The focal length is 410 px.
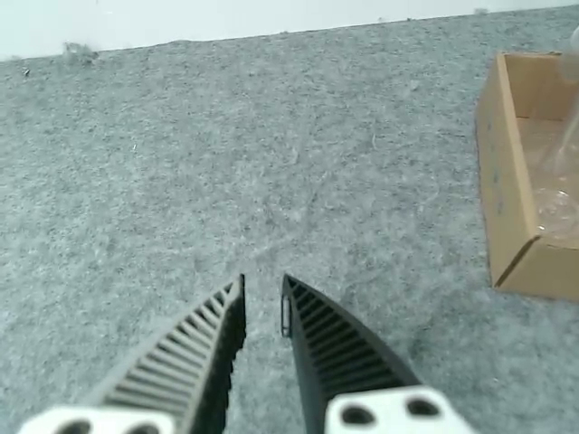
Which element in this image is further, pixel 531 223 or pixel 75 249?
pixel 75 249

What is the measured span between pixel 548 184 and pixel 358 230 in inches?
5.33

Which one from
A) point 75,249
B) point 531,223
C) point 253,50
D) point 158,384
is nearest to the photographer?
point 158,384

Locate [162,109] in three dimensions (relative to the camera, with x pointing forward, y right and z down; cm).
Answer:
(37.8, -11.7, -10.3)

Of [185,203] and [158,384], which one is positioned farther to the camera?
[185,203]

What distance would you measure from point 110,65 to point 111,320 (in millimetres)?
296

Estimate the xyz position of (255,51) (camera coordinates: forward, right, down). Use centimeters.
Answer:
(42.6, -3.4, -17.7)

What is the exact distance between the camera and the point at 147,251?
282 millimetres

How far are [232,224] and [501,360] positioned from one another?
0.182m

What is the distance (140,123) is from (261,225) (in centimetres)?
16.7

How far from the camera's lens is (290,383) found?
21.8 cm

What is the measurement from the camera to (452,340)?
0.738ft

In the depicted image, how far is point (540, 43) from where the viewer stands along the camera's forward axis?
40.3cm

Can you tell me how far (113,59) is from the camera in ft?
1.432

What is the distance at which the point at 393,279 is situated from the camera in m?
0.250

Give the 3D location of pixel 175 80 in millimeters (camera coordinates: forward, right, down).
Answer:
(406, -113, -139)

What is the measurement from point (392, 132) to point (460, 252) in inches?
4.79

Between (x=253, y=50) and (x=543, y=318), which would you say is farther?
(x=253, y=50)

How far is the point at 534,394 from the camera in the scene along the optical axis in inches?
8.00

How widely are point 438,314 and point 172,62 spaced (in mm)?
355

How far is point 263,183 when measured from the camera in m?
0.310

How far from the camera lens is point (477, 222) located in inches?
10.80

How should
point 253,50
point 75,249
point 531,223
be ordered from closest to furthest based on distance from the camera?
point 531,223
point 75,249
point 253,50
